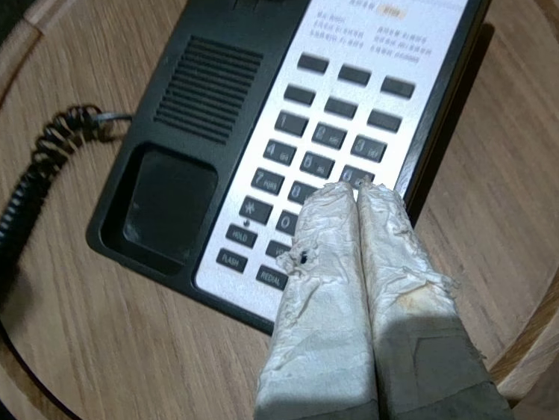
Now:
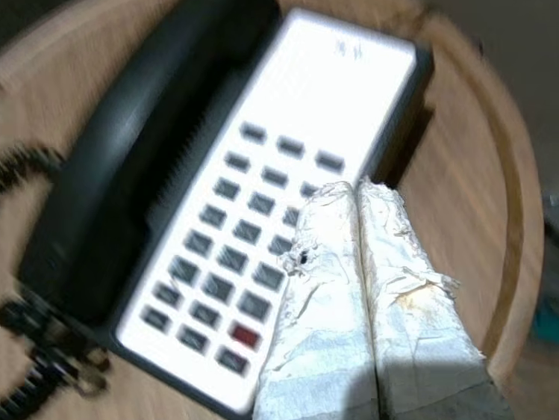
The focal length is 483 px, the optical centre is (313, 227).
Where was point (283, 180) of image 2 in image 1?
[350, 110]
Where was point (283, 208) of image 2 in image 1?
[352, 138]
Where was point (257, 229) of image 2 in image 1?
[331, 162]
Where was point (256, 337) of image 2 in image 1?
hidden
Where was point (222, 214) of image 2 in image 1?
[290, 151]
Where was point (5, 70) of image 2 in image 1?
[44, 16]
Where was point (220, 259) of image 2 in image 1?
[292, 196]
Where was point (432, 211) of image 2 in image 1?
[500, 136]
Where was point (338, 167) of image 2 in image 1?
[406, 93]
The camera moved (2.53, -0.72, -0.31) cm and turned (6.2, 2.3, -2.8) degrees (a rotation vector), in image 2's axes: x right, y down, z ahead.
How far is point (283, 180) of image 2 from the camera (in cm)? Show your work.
Match in image 1: (350, 110)
Lens distortion: small
Without the rotation = (350, 110) rotated by (-6.2, -2.3, 2.8) degrees = (334, 166)
Parallax in x = 334 - 283 = 51 px
Pixels from centre = 334 - 313 = 21 px
Depth = (focal length * move right - pixels from centre * move ahead) / parallax = (483 * 2.53 - 21 * (-0.31)) / 51 = (1221.99 - (-6.51)) / 51 = 1228.5 / 51 = 24.1 cm
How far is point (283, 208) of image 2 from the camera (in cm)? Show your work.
Match in image 1: (352, 138)
Lens distortion: small
Without the rotation = (352, 138) rotated by (-6.2, -2.3, 2.8) degrees = (335, 193)
Parallax in x = 335 - 283 = 52 px
Pixels from centre = 335 - 313 = 22 px
Depth = (focal length * move right - pixels from centre * move ahead) / parallax = (483 * 2.53 - 22 * (-0.31)) / 52 = (1221.99 - (-6.82)) / 52 = 1228.81 / 52 = 23.6 cm
